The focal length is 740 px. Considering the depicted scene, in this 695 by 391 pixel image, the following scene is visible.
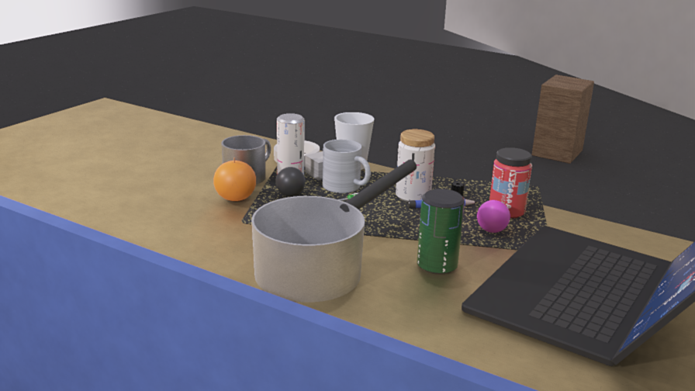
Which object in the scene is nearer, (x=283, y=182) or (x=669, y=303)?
(x=669, y=303)

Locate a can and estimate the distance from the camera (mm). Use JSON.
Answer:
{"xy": [290, 141], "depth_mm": 1427}

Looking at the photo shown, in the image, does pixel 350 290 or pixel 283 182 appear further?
pixel 283 182

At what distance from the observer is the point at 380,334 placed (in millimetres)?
701

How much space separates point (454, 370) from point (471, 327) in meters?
0.390

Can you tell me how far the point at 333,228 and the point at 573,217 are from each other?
474 millimetres

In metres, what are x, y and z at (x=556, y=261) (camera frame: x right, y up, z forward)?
(0.336, -0.105, 1.193)

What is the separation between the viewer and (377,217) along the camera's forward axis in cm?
134.7

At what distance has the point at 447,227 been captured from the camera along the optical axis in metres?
1.131

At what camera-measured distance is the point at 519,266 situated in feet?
3.847

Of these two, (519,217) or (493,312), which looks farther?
(519,217)

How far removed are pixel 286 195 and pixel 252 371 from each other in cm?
64.5

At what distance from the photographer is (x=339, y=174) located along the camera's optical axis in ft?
4.687

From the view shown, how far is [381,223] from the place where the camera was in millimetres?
1324

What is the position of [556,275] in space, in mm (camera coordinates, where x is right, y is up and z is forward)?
(325, -123, 1151)

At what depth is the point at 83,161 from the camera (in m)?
1.553

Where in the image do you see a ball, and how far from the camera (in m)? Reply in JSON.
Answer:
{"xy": [290, 181], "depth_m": 1.385}

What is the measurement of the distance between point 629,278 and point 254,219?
0.585 meters

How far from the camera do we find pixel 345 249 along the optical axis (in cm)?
107.0

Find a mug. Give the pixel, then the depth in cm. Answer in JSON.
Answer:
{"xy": [344, 166], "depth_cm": 142.1}
